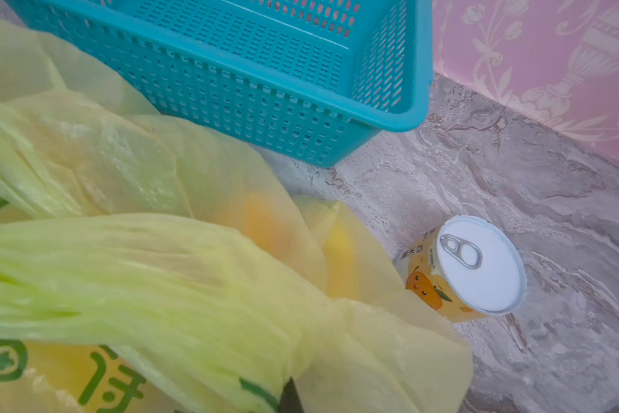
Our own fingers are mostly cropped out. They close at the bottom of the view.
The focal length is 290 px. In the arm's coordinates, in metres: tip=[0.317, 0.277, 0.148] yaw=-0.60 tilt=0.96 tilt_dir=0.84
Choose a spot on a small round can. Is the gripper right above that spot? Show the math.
Small round can: pixel (462, 268)
Spot straight below the gripper: (237, 390)
Gap right in the image ≈ 0.161 m
Gap up in the image ≈ 0.074 m
Image right, in the arm's axes = (cos(yaw), sin(yaw)) = (cos(-0.60), sin(-0.60)) = (0.825, -0.565)
Image up, in the arm's axes = (-sin(yaw), cos(yaw)) = (0.565, 0.825)
Move = gap right × image right + gap up × image up = 0.161 × (0.825, -0.565) + 0.074 × (0.565, 0.825) = (0.175, -0.030) m
Goal = tip + move = (0.317, 0.277) + (0.175, -0.030) = (0.492, 0.247) m
Length of the move = √(0.175² + (-0.030)²) = 0.178 m
Lined up (within 0.02 m)? 0.178 ≥ 0.02, so no
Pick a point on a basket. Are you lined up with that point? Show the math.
Basket: pixel (292, 61)
Spot straight below the gripper: (237, 390)
Gap right in the image ≈ 0.051 m
Gap up in the image ≈ 0.336 m
Image right, in the arm's axes = (cos(yaw), sin(yaw)) = (cos(-0.60), sin(-0.60)) = (0.825, -0.565)
Image up, in the arm's axes = (-sin(yaw), cos(yaw)) = (0.565, 0.825)
Move = gap right × image right + gap up × image up = 0.051 × (0.825, -0.565) + 0.336 × (0.565, 0.825) = (0.232, 0.248) m
Goal = tip + move = (0.317, 0.277) + (0.232, 0.248) = (0.549, 0.525) m
Length of the move = √(0.232² + 0.248²) = 0.340 m
Lined up (within 0.02 m)? 0.340 ≥ 0.02, so no
